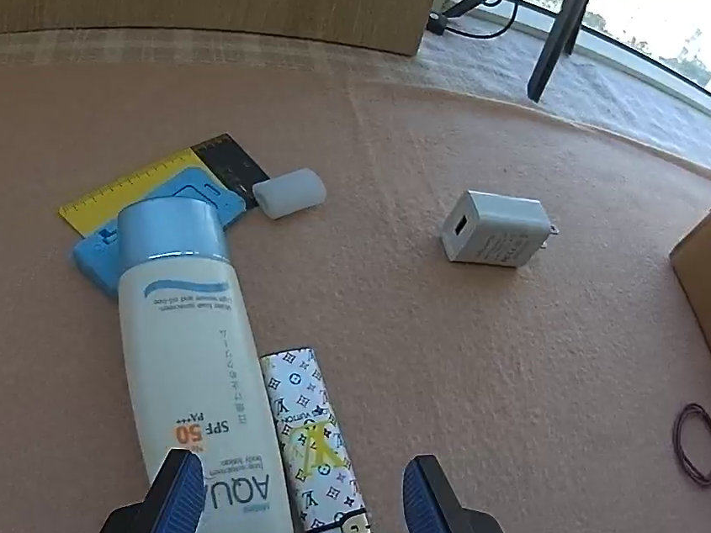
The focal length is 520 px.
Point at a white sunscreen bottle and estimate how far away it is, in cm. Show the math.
Position in the image: (199, 392)
Opposite edges: (133, 410), (264, 380)
Apparent size = √((264 − 133)² + (410 − 380)²) = 134 px
Actual size ≈ 4.5 cm
Distance from the camera = focal length × actual size ÷ apparent size = 520 × 4.5 ÷ 134 = 17.5 cm
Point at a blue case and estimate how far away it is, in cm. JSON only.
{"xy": [209, 187], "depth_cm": 23.6}
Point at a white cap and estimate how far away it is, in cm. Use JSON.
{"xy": [291, 192], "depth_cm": 24.0}
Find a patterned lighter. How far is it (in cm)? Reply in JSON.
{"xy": [318, 451], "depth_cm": 17.9}
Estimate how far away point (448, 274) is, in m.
0.251
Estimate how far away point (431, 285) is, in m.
0.244
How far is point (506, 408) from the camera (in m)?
0.219
